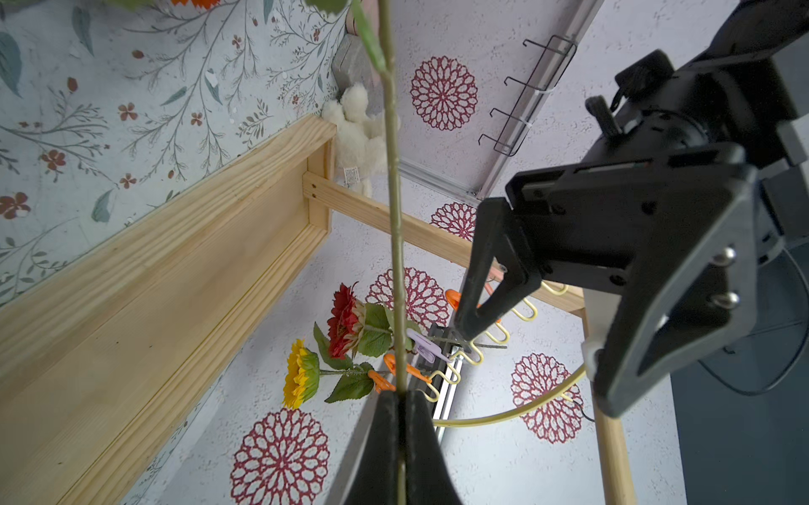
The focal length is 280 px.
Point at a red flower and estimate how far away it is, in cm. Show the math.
Position in the image: (349, 309)
Opposite edges: (330, 318), (362, 326)
Span in pixels = sqrt((362 - 330)^2 + (326 - 318)^2) = 33 px
Actual span: about 4.3 cm
Depth = focal length * actual span / span in pixels = 280 * 4.3 / 33 = 36.5 cm
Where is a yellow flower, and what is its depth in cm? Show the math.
Position in the image: (304, 363)
Opposite edges: (287, 372), (319, 377)
Span in pixels = sqrt((319 - 287)^2 + (377 - 372)^2) = 32 px
Actual span: about 4.5 cm
Depth = focal length * actual span / span in pixels = 280 * 4.5 / 32 = 39.4 cm
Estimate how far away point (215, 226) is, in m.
0.298
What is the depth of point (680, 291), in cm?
10.3
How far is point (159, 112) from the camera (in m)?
0.251
